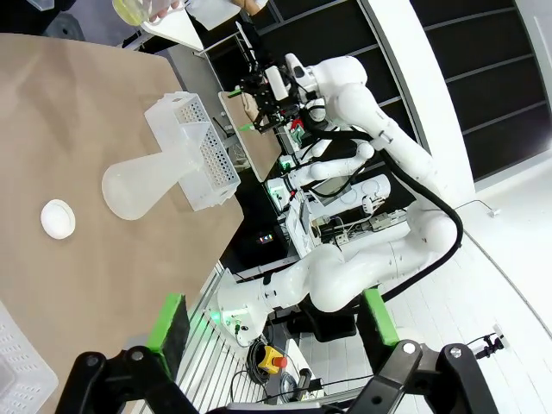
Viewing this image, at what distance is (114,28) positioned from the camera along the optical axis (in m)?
2.297

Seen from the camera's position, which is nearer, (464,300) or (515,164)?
(464,300)

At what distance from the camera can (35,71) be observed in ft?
1.182

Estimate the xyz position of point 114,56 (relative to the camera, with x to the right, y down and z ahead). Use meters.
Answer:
(-0.377, -0.368, 0.603)

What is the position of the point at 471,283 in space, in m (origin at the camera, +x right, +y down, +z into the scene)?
(2.227, 0.799, 2.974)

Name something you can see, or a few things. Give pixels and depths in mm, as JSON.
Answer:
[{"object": "frosted conical flask", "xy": [142, 181], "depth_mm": 477}, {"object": "white round cap", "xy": [57, 217], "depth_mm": 349}]

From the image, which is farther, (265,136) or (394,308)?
(394,308)

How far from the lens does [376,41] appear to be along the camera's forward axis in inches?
170.28

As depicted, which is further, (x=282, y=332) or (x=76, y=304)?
(x=282, y=332)

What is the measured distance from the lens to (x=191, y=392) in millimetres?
643

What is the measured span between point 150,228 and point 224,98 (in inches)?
55.70

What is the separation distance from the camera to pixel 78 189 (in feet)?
1.343

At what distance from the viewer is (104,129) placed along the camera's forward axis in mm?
512

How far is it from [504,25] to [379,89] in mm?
2786

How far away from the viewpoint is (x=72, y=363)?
0.947ft

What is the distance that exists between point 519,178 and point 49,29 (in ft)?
19.991

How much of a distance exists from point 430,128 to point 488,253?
2141 mm

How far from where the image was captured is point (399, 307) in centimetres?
326.0
